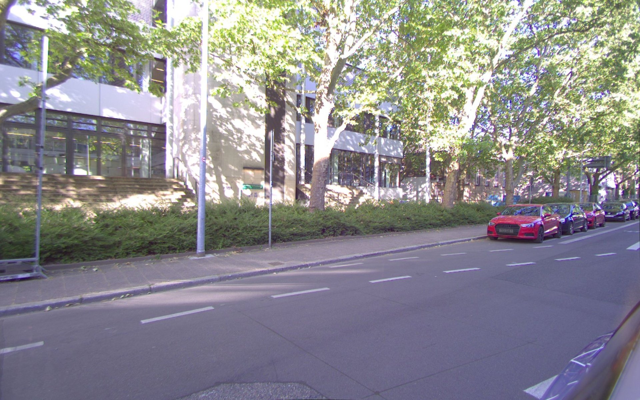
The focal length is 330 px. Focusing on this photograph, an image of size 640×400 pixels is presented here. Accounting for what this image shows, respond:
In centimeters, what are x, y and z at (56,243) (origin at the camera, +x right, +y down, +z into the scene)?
(-503, 88, 643)

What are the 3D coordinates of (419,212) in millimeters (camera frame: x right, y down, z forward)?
(4768, 713, 15157)

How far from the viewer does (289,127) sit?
1965 cm

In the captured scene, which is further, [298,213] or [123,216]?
[298,213]

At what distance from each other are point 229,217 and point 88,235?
3397mm

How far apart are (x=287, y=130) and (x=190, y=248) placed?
1251 cm

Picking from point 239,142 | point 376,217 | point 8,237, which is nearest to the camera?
point 8,237

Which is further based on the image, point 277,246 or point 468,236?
point 468,236

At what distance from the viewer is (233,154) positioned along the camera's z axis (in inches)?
683

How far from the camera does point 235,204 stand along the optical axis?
10584 millimetres

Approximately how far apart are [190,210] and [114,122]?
16872 millimetres

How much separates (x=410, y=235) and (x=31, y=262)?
1093 cm

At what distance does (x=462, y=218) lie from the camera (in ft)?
54.3

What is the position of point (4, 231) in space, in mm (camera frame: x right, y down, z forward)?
(-5766, 629, 6127)

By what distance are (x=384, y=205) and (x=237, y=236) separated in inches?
325

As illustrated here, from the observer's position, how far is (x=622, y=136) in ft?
94.3

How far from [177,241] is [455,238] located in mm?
9723

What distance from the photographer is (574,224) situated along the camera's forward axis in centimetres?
1516

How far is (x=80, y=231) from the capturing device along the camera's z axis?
6914 mm

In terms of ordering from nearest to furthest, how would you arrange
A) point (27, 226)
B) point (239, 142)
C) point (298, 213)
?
point (27, 226) → point (298, 213) → point (239, 142)

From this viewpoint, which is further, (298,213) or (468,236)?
(468,236)

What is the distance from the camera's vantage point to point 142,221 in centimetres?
812

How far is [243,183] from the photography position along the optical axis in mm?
17738
